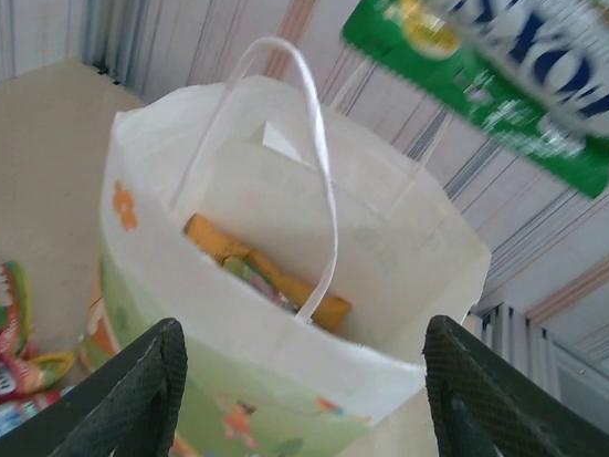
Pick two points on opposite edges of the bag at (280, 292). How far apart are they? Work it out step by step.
Real size ≈ 19.3 cm
Edges: (114, 122), (394, 409)
Apparent size = sqrt((394 - 114)^2 + (409 - 122)^2) = 401 px
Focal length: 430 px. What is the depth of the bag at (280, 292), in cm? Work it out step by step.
Distance from the camera = focal length * real size / apparent size = 430 * 19.3 / 401 = 20.7 cm
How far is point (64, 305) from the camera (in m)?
0.394
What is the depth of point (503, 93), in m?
0.169
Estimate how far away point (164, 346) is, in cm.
8.6
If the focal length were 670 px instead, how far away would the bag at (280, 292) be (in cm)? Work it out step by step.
Distance from the camera = focal length * real size / apparent size = 670 * 19.3 / 401 = 32.2 cm
